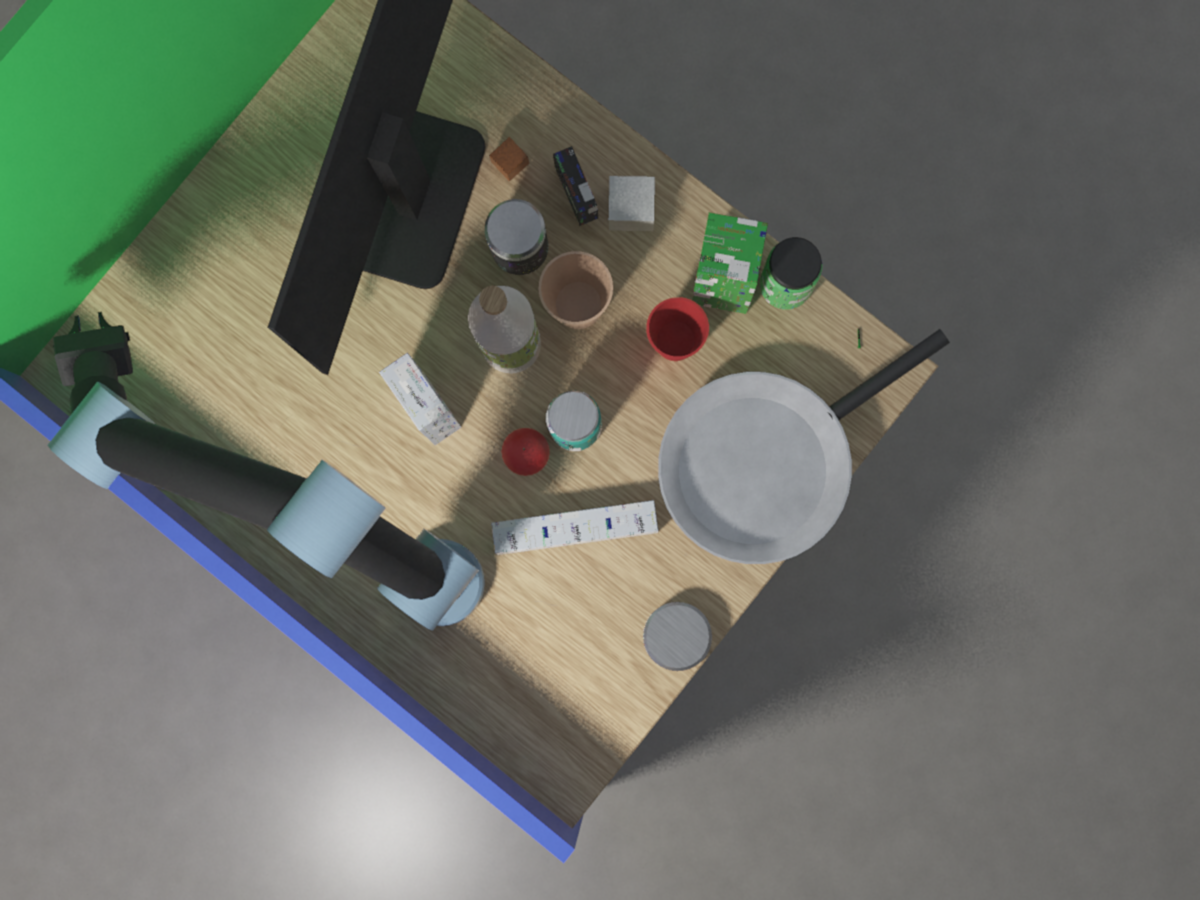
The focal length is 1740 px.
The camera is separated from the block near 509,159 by 2.2 metres.
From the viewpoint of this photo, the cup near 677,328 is 2.2 metres away.
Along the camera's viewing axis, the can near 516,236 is 2.1 metres out.
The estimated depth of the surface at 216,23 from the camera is 2.0 metres.
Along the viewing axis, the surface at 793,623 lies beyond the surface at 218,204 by 0.6 metres.
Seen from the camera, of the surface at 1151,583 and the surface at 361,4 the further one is the surface at 1151,583.
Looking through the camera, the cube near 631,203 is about 2.2 metres away.
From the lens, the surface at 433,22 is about 2.1 metres away.
